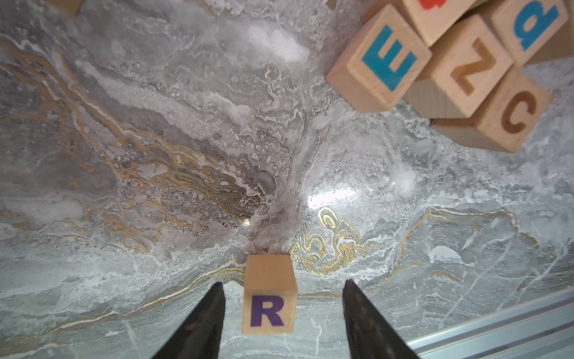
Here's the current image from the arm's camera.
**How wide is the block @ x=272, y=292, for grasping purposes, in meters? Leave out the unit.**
0.029

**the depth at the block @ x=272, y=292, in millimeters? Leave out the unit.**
108

